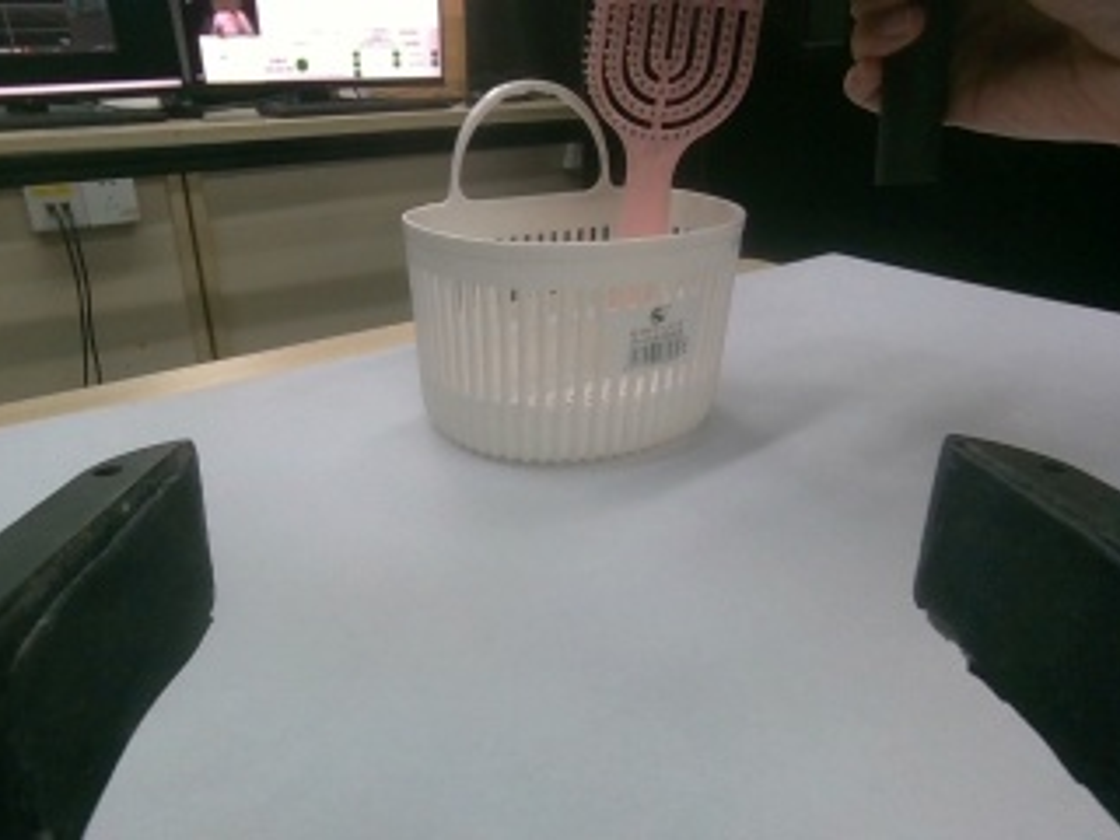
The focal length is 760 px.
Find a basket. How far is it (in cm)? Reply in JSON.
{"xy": [572, 320], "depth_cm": 30.3}
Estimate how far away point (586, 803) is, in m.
0.186
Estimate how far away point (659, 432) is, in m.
0.343
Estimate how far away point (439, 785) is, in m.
0.191
